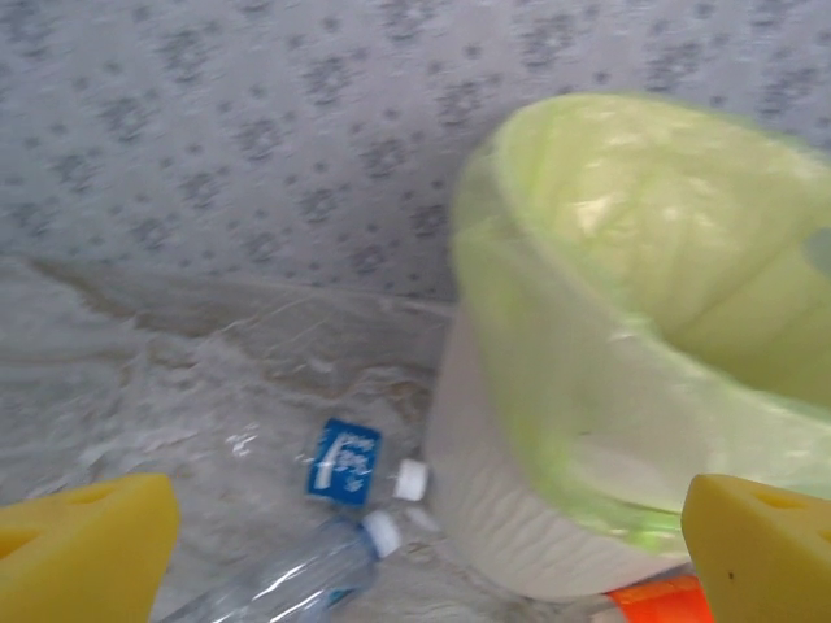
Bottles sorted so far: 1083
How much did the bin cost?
The photo can't show its price.
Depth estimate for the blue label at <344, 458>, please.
I'd estimate 38.2 centimeters.
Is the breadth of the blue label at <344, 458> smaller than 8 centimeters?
Yes.
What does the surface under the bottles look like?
Grey and white, marble-like
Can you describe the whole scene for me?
A pale bin lined with a thin yellow-green bag stands on a marble-patterned surface, with clear plastic bottles with white caps lying beside it. Behind it is a light wall with a dark floral pattern. Two yellow gripper fingers show at the lower left and right edges, and something orange-red is partly visible near the bottom.
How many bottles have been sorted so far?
1083 bottles
